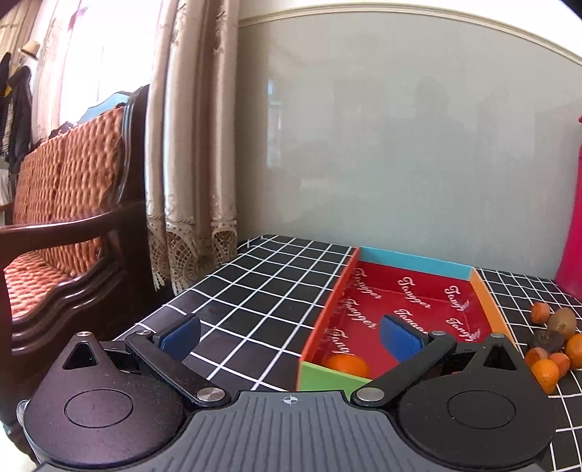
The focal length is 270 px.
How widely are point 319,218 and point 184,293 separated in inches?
13.86

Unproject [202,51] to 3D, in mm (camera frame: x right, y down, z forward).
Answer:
(-196, -440, 458)

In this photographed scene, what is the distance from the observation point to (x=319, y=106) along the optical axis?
1.702 ft

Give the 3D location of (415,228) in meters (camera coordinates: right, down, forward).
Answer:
(0.257, -0.046, 0.518)

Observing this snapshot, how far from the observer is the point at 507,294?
346mm

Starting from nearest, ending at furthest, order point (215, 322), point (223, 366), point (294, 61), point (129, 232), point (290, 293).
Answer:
1. point (223, 366)
2. point (215, 322)
3. point (290, 293)
4. point (294, 61)
5. point (129, 232)

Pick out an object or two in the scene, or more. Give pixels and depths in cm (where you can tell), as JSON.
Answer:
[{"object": "curtain", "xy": [189, 145], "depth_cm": 51.1}, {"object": "shallow box", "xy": [415, 263], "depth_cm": 34.0}, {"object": "dark fruit", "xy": [546, 341]}, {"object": "orange woven cushion", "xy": [66, 203], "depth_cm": 67.8}, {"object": "kiwi", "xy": [562, 322]}]

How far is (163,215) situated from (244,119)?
11.53 inches

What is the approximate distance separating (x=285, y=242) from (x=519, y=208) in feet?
1.673

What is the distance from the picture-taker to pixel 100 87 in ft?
2.863

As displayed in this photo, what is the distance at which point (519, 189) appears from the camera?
0.401m

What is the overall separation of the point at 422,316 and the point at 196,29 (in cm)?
68.1

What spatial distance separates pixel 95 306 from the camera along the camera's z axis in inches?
20.32

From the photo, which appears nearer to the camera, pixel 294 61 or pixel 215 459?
pixel 215 459

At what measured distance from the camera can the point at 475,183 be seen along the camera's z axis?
441 millimetres

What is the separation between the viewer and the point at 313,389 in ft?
0.514

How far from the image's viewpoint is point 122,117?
0.556 meters

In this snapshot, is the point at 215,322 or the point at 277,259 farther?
the point at 277,259
